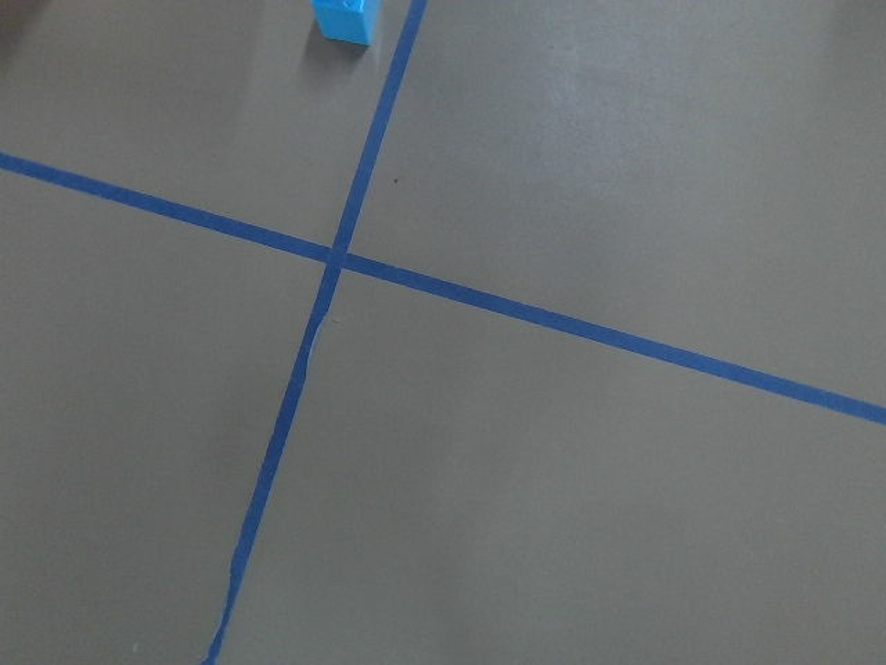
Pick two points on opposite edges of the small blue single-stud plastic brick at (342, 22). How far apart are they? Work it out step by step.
Real size ≈ 3.4 cm
Edge pixels: (319, 22), (374, 22)
Apparent size = 374 − 319 = 55 px
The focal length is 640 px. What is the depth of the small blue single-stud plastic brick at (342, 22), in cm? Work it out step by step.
Depth = focal length × real size ÷ apparent size = 640 × 3.4 ÷ 55 = 39.6 cm
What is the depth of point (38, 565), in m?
0.385
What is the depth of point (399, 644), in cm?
37.9
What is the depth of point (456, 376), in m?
0.391
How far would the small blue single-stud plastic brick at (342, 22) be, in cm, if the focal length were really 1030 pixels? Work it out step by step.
Depth = focal length × real size ÷ apparent size = 1030 × 3.4 ÷ 55 = 63.7 cm
